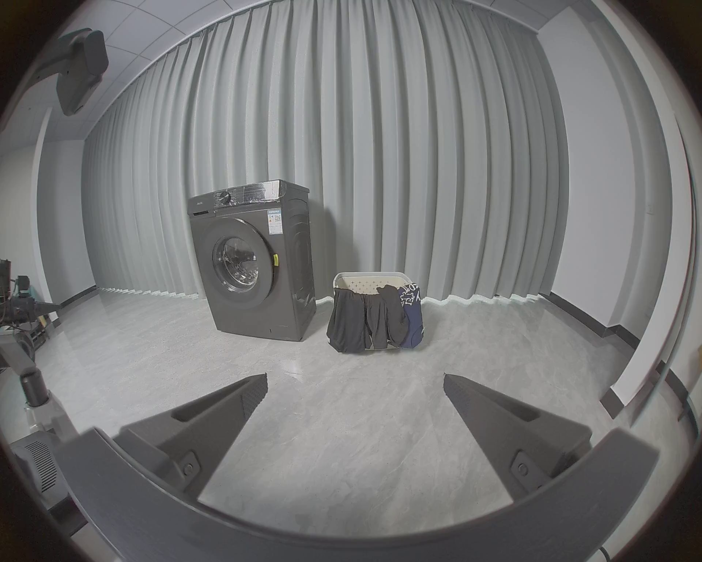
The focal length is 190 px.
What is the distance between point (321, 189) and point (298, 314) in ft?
2.90

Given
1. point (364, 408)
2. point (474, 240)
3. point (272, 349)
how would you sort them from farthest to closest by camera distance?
1. point (474, 240)
2. point (272, 349)
3. point (364, 408)

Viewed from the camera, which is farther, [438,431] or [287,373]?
[287,373]

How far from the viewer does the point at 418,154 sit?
111.9 centimetres

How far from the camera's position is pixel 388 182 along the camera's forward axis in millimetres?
1209

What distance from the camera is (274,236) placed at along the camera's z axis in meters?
0.82

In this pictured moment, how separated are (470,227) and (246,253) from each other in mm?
1533

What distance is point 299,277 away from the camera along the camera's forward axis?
40.19 inches

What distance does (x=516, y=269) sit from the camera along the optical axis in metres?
1.30

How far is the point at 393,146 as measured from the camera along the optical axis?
3.601 ft

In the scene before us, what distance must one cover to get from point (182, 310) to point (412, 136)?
232.5 centimetres

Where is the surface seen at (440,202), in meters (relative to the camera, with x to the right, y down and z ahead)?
(0.637, -0.564, 1.236)

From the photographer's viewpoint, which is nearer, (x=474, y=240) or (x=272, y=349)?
(x=272, y=349)

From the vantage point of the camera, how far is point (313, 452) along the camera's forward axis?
0.48 meters

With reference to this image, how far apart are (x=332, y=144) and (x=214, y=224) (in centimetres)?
89.9

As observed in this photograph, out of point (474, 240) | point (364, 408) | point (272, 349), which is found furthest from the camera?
point (474, 240)

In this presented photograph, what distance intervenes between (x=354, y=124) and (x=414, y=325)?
135.5cm

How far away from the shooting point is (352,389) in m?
0.73

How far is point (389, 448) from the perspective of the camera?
19.28 inches

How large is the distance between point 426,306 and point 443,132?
1292 mm

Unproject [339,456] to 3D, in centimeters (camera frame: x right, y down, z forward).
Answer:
(-3.8, 55.8, 46.9)

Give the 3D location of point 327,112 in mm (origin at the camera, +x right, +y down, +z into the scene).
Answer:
(-166, -1170, 1049)

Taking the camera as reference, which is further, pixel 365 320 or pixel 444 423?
pixel 365 320
